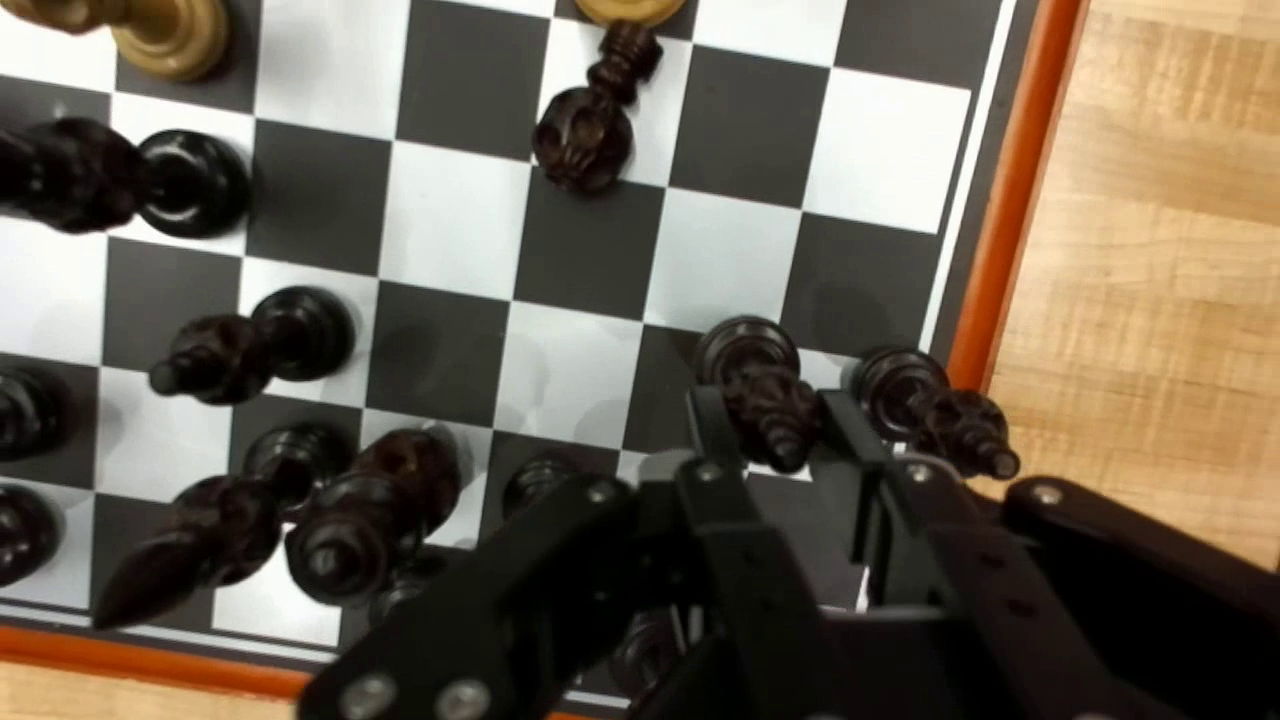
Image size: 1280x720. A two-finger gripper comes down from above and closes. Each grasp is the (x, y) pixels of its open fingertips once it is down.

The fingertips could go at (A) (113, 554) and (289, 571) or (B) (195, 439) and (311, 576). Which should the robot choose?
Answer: A

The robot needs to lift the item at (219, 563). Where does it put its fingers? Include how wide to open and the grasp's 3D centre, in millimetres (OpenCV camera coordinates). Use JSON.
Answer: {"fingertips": [[143, 460], [266, 620]], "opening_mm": 46, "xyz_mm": [-99, 42, 167]}

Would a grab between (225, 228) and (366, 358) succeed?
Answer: No

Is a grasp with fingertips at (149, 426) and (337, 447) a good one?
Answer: No

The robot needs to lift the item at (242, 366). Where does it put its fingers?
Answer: [[120, 366], [368, 338]]

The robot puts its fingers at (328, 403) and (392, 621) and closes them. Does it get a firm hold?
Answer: Yes

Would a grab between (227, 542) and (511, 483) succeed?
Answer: No

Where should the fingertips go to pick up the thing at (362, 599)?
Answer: [[321, 429], [443, 585]]

